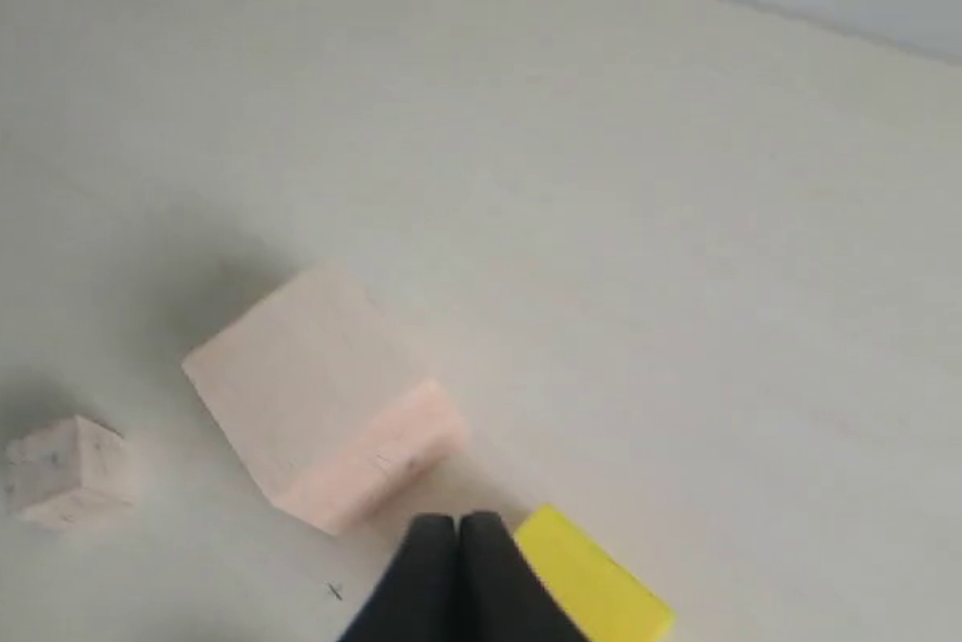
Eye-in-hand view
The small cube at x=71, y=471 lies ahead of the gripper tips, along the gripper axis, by 23 cm.
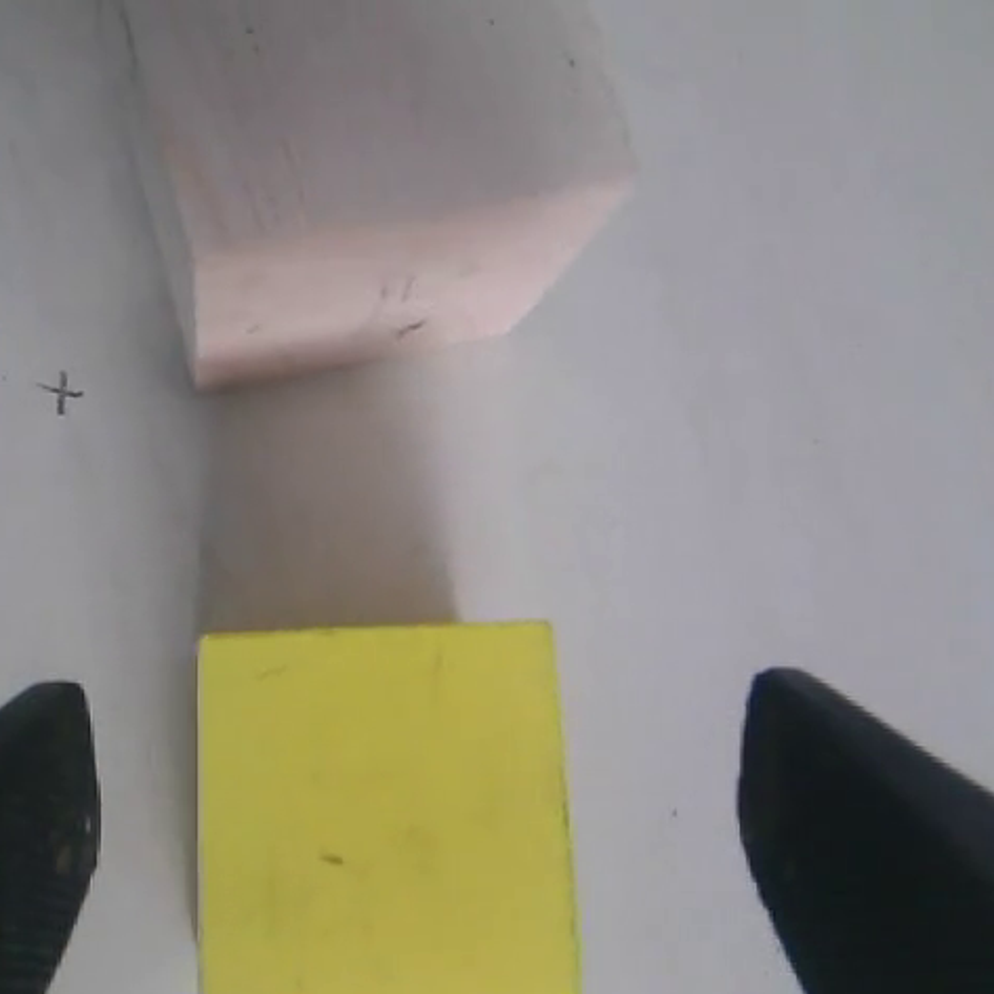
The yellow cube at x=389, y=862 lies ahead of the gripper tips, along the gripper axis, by 3 cm.
